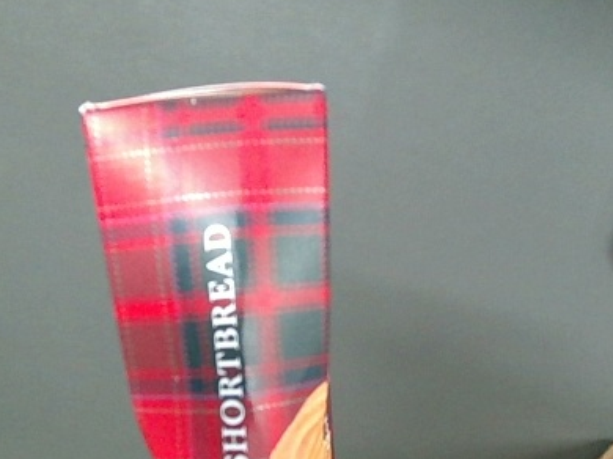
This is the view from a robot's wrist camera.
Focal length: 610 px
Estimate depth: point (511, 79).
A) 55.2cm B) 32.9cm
A
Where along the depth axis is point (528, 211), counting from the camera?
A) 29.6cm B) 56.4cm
B
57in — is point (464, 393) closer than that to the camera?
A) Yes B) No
A
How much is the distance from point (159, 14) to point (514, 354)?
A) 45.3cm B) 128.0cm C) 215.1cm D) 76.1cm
A
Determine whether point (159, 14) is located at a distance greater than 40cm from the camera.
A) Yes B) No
A
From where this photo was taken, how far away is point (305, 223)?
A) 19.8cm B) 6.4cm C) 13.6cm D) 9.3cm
D
